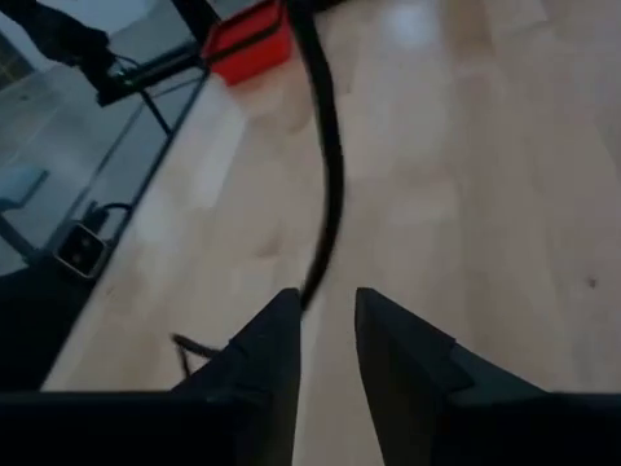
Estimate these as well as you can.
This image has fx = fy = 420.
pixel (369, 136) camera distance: 36.0 cm.
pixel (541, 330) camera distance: 20.5 cm.
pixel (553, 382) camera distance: 18.9 cm.
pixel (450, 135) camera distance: 31.9 cm.
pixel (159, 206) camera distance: 44.0 cm.
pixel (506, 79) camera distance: 33.4 cm.
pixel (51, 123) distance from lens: 370.4 cm.
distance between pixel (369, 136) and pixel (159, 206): 23.0 cm.
